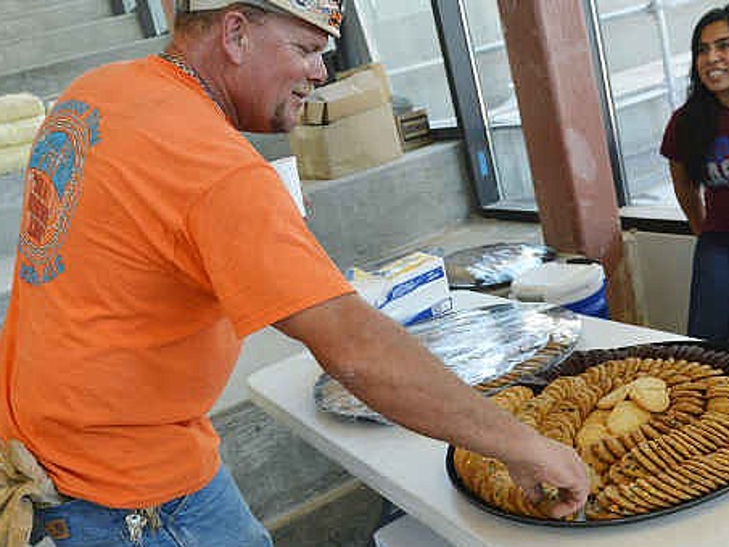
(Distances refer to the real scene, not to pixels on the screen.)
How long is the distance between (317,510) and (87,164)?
5.20 ft

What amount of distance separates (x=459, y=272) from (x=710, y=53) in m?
0.95

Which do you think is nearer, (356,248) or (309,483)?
(309,483)

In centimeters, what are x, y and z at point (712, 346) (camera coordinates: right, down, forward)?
(51, 11, 120)

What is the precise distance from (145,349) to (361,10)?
3207 mm

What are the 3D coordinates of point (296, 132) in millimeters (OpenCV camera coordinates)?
(-289, -602, 3483)

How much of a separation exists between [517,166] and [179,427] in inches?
98.8

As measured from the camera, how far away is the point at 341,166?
3.33 meters

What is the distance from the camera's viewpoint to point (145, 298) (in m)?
1.03

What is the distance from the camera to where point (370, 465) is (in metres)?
1.17

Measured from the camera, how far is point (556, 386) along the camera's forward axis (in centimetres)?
119

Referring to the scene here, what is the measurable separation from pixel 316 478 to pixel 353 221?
1204 mm

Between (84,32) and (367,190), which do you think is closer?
(367,190)

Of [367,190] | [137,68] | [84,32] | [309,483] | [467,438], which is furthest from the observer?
[84,32]

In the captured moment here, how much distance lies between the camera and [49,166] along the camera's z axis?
1.06m

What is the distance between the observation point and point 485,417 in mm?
881

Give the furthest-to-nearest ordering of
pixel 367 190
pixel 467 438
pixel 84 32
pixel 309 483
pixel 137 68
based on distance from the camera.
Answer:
pixel 84 32 → pixel 367 190 → pixel 309 483 → pixel 137 68 → pixel 467 438

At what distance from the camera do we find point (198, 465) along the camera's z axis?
122cm

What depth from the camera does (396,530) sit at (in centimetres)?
125

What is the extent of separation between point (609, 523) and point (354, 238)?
2.44 meters

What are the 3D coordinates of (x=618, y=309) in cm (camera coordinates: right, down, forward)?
(85, 12, 274)

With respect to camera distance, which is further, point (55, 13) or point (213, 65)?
point (55, 13)

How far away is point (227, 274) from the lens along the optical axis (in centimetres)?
86
